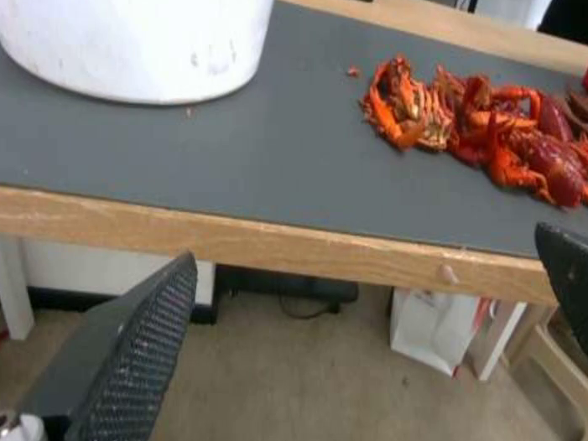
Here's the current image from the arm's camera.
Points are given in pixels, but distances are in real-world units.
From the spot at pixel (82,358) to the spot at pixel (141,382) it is 0.5 in.
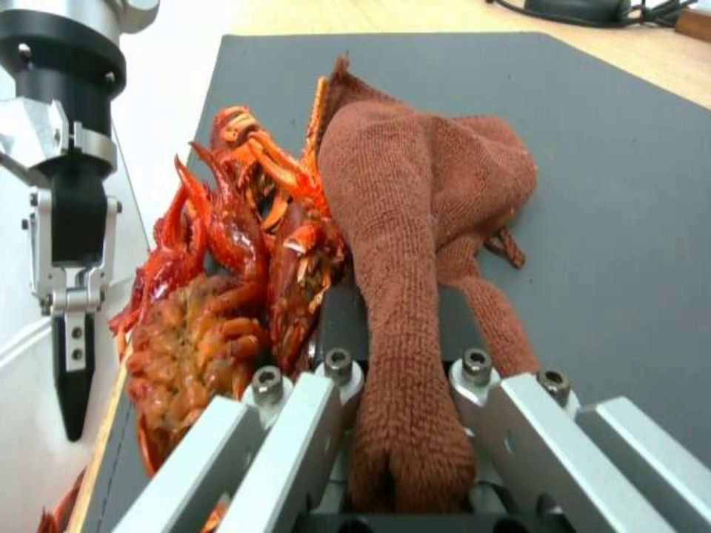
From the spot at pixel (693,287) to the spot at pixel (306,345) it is 6.3 in.
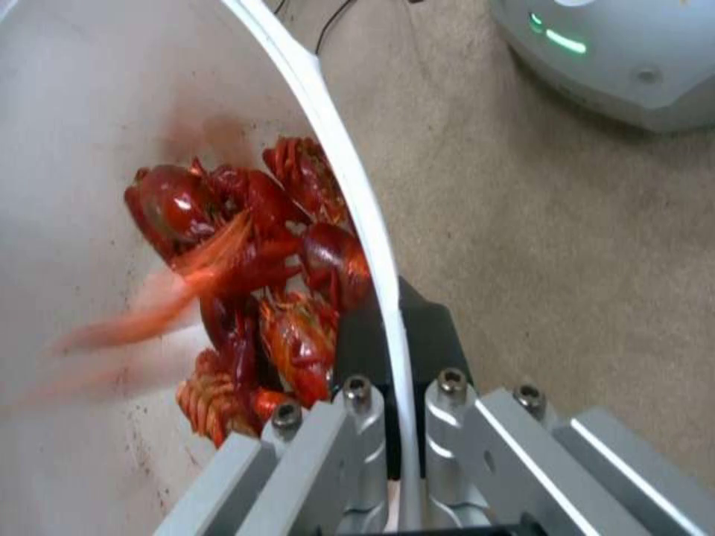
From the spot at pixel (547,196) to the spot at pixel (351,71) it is 21.7 in.
